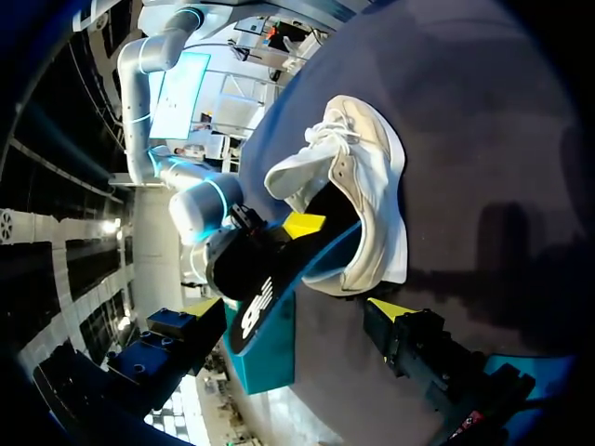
- What is the Euclidean distance between the insole at (274, 301) and the surface at (267, 86) (mm)? Format: JSON
- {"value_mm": 3636}
- Estimate the camera's range to the insole at (274, 301). Report lengths in mm. Format: JSON
- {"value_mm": 151}
- Distance of the surface at (279, 116) from the lens (mm)? Format: JSON
- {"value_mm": 585}
